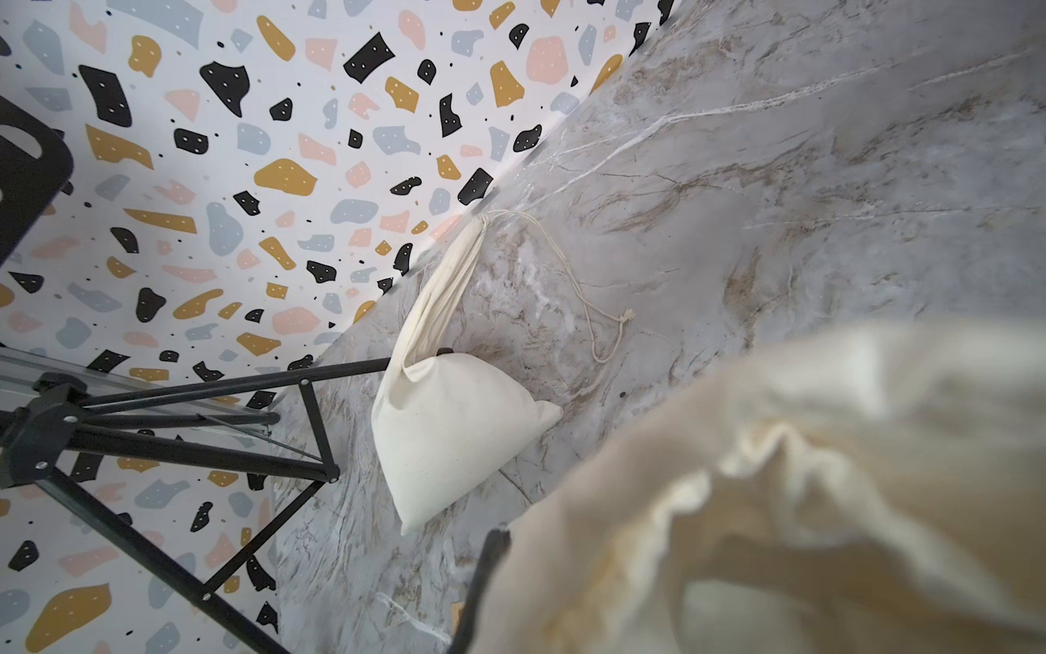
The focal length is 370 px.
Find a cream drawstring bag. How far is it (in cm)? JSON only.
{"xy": [455, 416], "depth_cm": 29.5}
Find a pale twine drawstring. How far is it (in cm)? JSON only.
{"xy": [626, 316], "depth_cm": 35.2}
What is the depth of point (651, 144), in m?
0.411
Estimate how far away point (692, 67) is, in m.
0.420
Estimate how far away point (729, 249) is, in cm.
32.8
